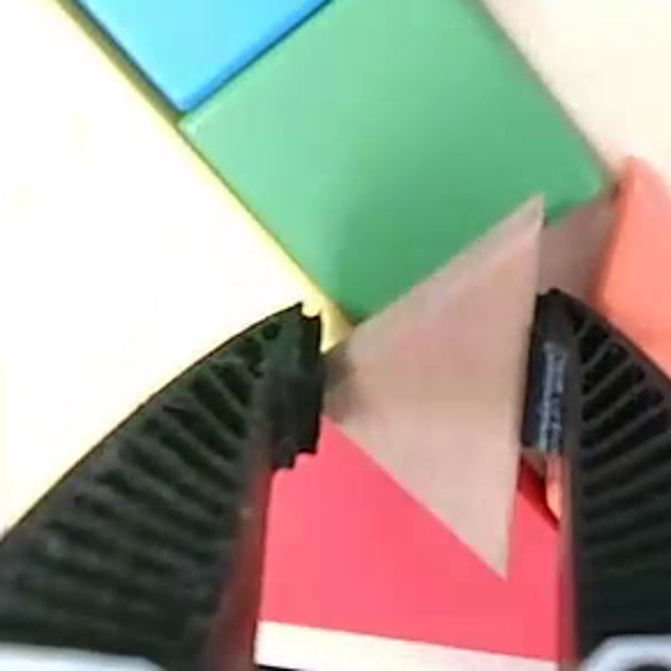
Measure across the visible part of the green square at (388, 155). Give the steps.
Physical span ~ 3.6 cm
Edges: (280, 241), (517, 54)
Span in the image = sqrt((517 - 280)**2 + (241 - 54)**2) = 302 px
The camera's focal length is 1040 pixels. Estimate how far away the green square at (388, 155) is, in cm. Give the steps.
Depth = focal length * physical span / span in the image = 1040 * 3.6 / 302 = 12.4 cm
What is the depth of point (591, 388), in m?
0.110
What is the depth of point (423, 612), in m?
0.151
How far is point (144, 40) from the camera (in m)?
0.118
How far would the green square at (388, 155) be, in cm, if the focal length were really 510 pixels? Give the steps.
Depth = focal length * physical span / span in the image = 510 * 3.6 / 302 = 6.1 cm
